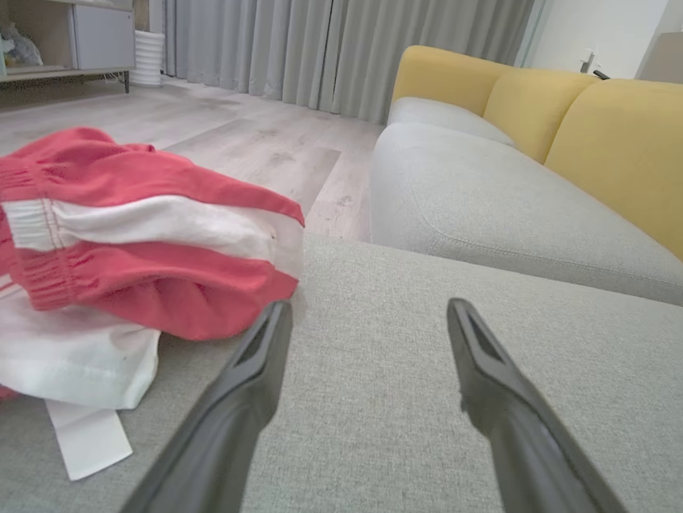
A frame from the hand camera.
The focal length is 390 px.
Between the white label seen at x=90, y=439 and pixel x=614, y=37, the distance is 2420 mm.
Between pixel x=176, y=41 and pixel x=378, y=264, the distance is 3868 mm.
Between pixel x=212, y=130 and pixel x=136, y=449, the distance is 2265 mm.
The white label seen at x=90, y=439 is at a depth of 179 mm.
The camera sees pixel x=136, y=449 at a depth of 180 mm.
For pixel x=212, y=130 versus pixel x=130, y=271, the deeper object is pixel x=212, y=130.
